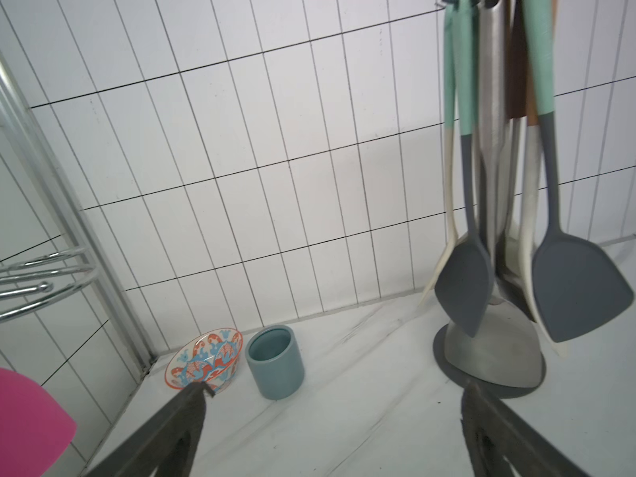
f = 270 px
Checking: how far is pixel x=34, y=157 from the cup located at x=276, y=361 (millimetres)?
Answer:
The distance is about 481 mm.
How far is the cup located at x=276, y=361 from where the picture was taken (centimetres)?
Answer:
Somewhere near 36.0 cm.
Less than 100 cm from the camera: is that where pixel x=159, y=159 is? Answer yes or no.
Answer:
yes
